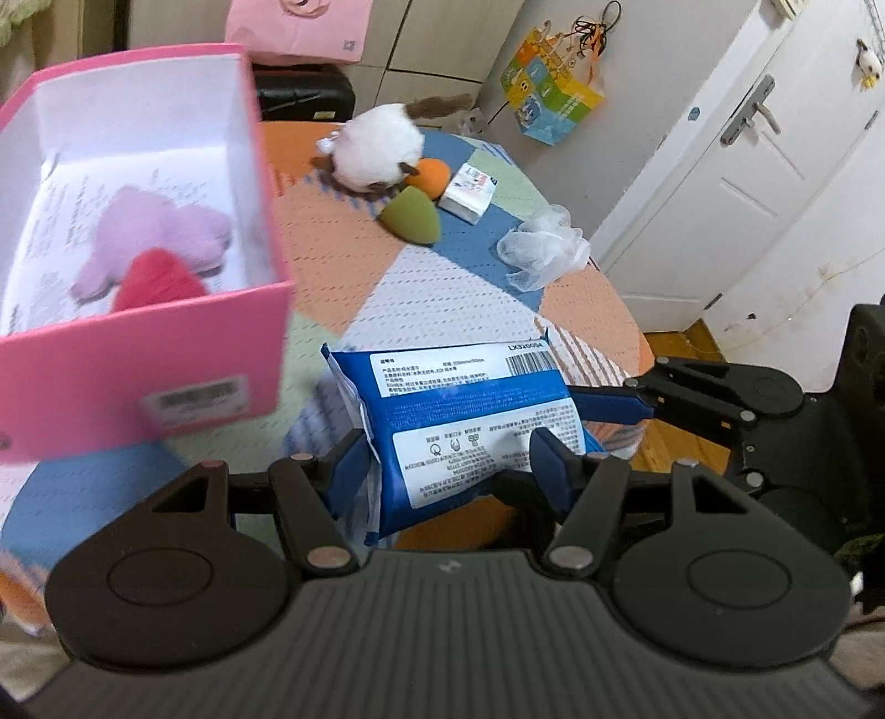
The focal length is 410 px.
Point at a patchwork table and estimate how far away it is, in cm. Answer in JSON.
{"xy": [432, 288], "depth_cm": 31.5}
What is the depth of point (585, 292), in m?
0.391
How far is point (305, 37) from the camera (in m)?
0.658
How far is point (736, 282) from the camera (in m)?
1.397
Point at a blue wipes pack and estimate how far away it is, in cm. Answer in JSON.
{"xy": [464, 426], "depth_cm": 15.8}
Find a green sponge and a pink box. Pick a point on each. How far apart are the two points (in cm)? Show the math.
Green sponge: pixel (412, 216), depth ≈ 31.9 cm
Pink box: pixel (138, 364), depth ≈ 12.1 cm
Offset in the image plane ≈ 13.9 cm
Depth offset = 31.9 − 12.1 = 19.8 cm
Total distance = √(offset in the image plane² + depth offset²) = √(13.9² + 19.8²) = 24.2 cm
